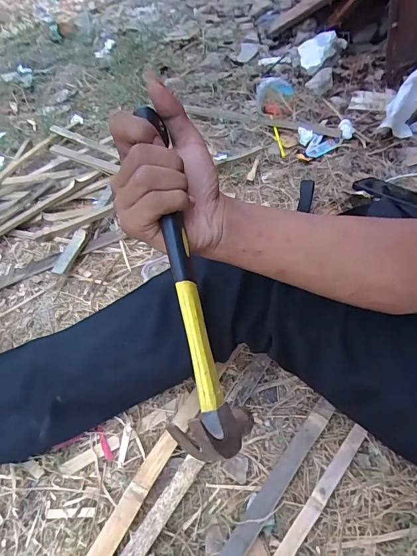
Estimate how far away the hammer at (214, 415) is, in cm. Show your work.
Opposite edges: (134, 109), (237, 454)
Physical span across the line of sight ≈ 27.5 cm
Span in pixels = √((237 - 134)² + (454 - 109)²) = 360 px
Focal length ≈ 370 px
Distance = focal length · physical span / span in pixels = 370 · 27.5 / 360 = 28.3 cm
